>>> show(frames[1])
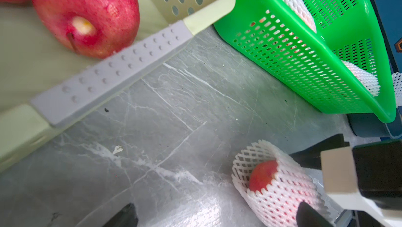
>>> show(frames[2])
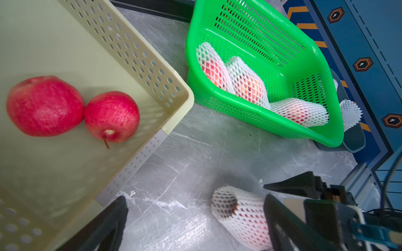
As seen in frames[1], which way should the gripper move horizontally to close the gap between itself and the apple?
right
